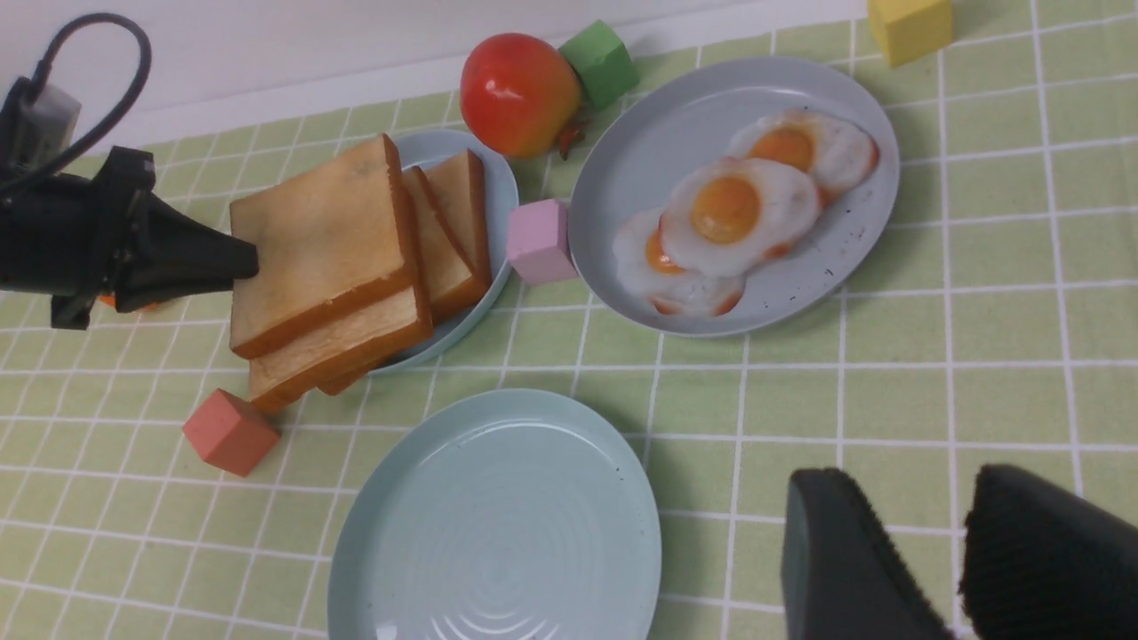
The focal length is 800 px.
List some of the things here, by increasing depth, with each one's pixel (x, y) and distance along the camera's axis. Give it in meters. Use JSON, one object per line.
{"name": "gray plate", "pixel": [512, 514], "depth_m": 0.427}
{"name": "fried egg", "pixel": [730, 216], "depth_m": 0.436}
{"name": "fried egg", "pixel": [837, 153], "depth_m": 0.439}
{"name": "fried egg", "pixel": [643, 268], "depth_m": 0.458}
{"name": "pink block", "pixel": [537, 244], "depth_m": 0.462}
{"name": "red apple", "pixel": [518, 95], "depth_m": 0.483}
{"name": "red block", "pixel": [227, 432], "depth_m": 0.490}
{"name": "gray plate", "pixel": [688, 123], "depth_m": 0.498}
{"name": "green block", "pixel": [605, 68], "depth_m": 0.517}
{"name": "gray plate", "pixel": [426, 149], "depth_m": 0.571}

